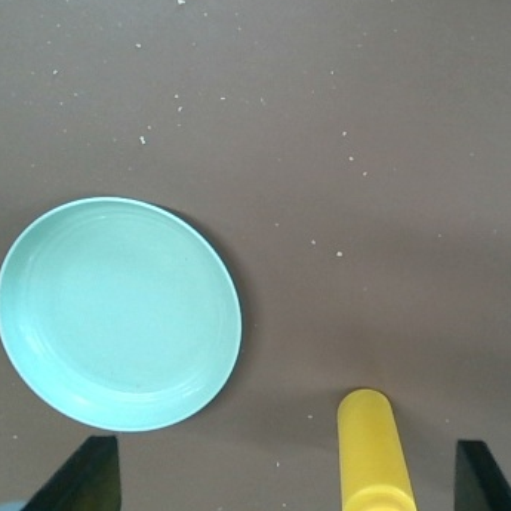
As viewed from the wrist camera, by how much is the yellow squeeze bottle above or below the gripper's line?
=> 12.3 cm down
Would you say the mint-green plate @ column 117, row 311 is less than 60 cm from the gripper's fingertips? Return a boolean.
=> true
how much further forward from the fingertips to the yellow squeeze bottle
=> 18.1 cm
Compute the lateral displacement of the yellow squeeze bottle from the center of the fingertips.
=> 4.2 cm right
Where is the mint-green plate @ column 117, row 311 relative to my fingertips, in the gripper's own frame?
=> 16.5 cm left, 3.3 cm down, 31.4 cm forward
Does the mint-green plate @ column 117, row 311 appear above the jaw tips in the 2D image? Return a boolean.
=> true
